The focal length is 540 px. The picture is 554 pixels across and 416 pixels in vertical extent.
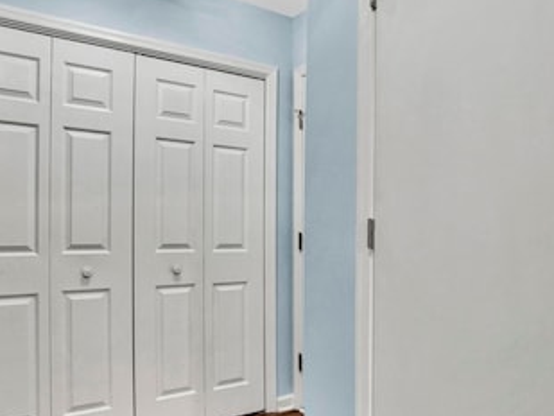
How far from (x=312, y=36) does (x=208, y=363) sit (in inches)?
75.2

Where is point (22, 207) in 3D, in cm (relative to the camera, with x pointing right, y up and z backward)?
(-115, -1, -267)

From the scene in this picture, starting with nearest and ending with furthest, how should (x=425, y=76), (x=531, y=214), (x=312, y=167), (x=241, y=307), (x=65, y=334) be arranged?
(x=531, y=214), (x=425, y=76), (x=312, y=167), (x=65, y=334), (x=241, y=307)

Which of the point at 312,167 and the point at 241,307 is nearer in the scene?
the point at 312,167

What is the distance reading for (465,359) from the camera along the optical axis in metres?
1.33

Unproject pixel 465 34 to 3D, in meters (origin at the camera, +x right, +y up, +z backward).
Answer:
(0.49, 0.45, -1.40)

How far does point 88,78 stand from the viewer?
2855 mm

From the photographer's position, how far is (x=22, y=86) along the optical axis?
8.88 feet

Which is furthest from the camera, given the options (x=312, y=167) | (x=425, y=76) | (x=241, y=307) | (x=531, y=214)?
(x=241, y=307)

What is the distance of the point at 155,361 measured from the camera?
2.92m

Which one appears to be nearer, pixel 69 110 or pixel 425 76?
pixel 425 76

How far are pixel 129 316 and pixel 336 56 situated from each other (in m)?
1.75

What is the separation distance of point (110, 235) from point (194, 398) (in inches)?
39.6

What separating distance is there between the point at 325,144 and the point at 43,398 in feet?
6.06

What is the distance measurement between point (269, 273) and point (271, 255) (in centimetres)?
11

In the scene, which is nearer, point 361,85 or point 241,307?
point 361,85

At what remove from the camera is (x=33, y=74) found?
2729 millimetres

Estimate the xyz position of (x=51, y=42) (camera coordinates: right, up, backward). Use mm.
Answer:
(-1040, 765, -2788)

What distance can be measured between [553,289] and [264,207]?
7.52 feet

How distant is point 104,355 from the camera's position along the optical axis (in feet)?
9.18

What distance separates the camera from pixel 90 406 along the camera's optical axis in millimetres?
2748

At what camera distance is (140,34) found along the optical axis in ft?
9.84

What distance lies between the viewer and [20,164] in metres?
2.68
